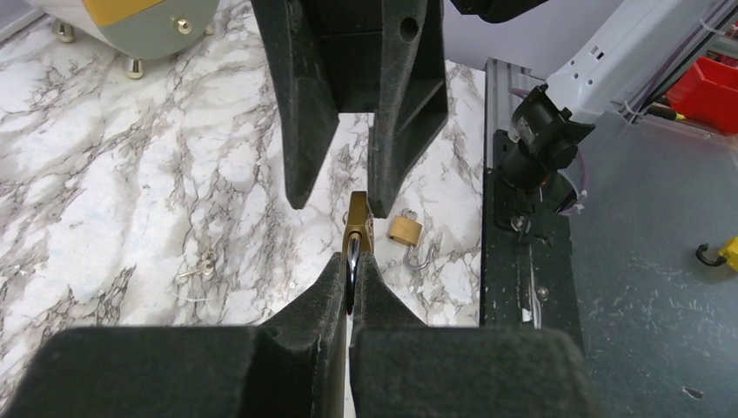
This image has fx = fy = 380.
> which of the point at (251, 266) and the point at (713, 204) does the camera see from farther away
the point at (713, 204)
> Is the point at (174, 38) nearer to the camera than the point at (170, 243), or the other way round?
the point at (170, 243)
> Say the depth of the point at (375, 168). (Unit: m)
0.164 m
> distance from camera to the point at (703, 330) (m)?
0.487 m
